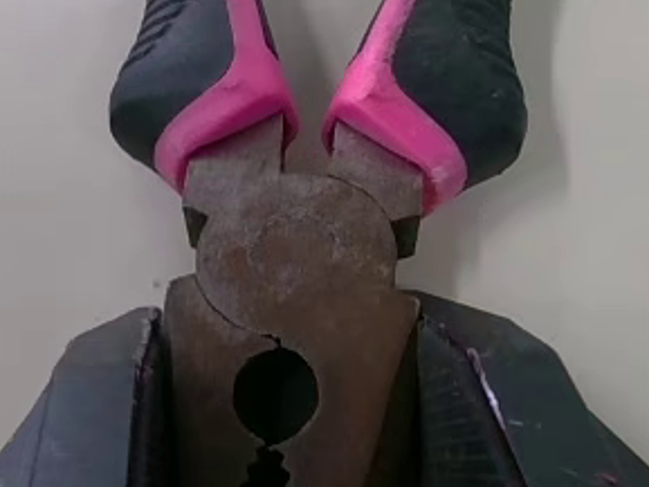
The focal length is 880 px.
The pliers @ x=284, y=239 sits 8.8 centimeters from the camera.
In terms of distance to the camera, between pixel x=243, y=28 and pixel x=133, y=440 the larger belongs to pixel x=243, y=28.
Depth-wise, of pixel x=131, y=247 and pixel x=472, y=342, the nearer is pixel x=472, y=342.
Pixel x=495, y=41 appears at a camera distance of 10.9 centimeters.
